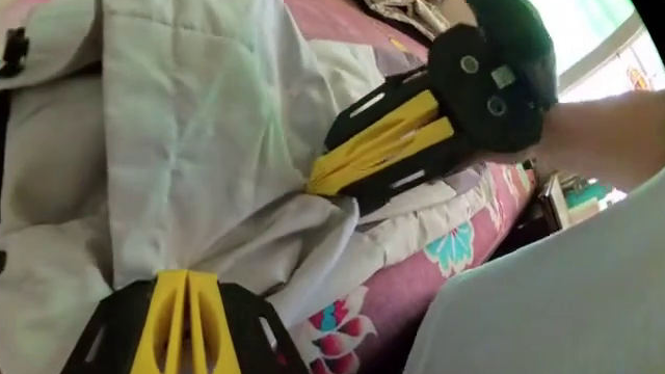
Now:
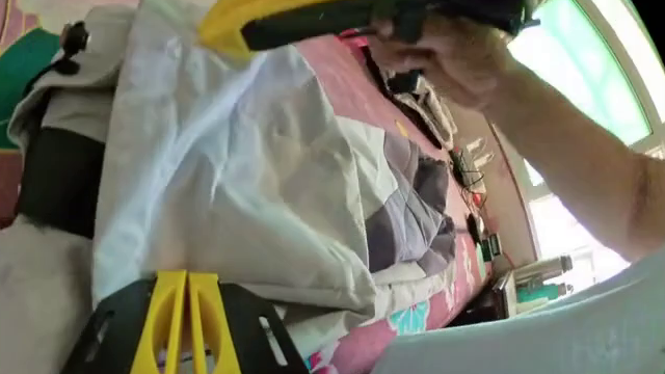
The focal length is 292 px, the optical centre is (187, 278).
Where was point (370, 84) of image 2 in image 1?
[351, 8]
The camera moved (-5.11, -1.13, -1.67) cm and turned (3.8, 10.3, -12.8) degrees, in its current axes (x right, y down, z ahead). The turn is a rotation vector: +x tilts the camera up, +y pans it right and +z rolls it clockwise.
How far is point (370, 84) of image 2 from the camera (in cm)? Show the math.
In image 1: (351, 8)
Lens distortion: too large to triangulate
Depth by eye ≈ 61.8 cm
